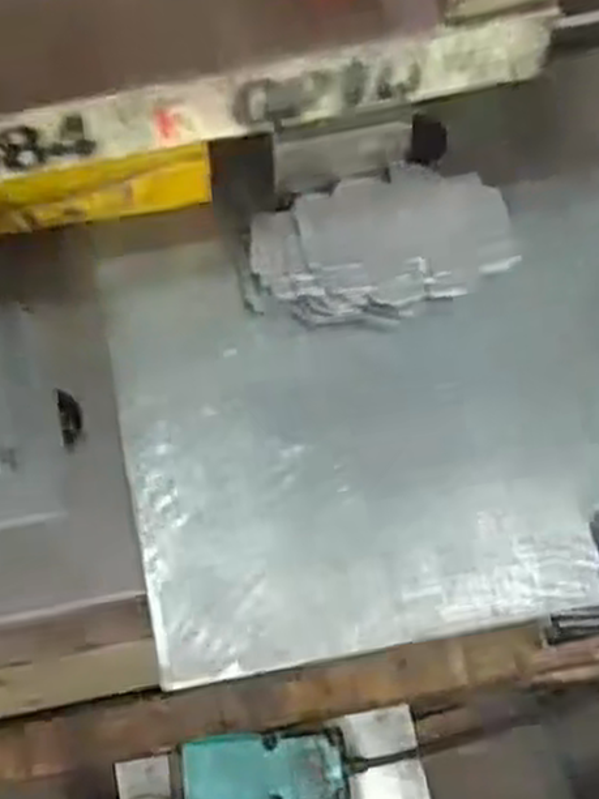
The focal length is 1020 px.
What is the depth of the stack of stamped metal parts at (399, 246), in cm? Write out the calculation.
Endpoints: (246, 287), (507, 208)
Real size ≈ 15.5 cm
Size in the image = √((507 - 246)² + (287 - 208)²) = 273 px
Depth = focal length · real size / size in the image = 1020 · 15.5 / 273 = 57.9 cm
